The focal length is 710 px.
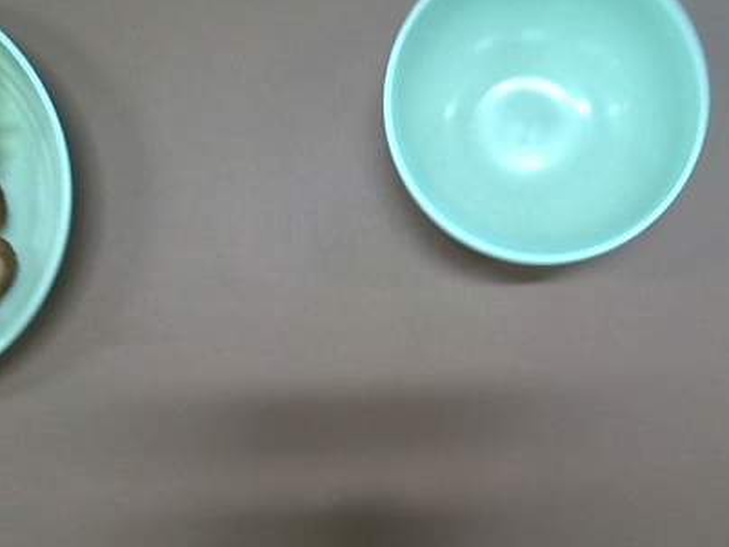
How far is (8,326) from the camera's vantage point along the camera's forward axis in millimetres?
335

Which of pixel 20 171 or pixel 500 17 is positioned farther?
pixel 20 171

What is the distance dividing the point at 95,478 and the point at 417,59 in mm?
253

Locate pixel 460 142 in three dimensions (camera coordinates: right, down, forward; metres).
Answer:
(0.045, -0.061, 0.336)

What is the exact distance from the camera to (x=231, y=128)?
0.352m

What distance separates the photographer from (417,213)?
0.349 metres

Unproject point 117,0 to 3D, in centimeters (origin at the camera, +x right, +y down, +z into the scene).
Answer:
(-12.1, -13.3, 35.6)

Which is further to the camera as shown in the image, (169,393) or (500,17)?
(169,393)

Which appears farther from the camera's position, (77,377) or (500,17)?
(77,377)

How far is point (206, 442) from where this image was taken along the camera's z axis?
34.6 cm

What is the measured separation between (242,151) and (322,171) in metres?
0.040

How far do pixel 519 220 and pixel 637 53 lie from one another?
89 mm

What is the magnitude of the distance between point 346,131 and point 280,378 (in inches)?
4.94

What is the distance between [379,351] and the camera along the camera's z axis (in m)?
0.346

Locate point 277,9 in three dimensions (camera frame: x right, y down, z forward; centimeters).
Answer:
(-4.3, -12.8, 35.5)

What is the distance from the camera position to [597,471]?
0.341 metres

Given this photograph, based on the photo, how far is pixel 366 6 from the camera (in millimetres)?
354

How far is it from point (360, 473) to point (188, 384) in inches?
3.78

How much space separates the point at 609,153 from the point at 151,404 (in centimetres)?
25.0

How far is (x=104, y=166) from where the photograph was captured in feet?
1.157

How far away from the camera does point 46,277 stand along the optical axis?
330 mm
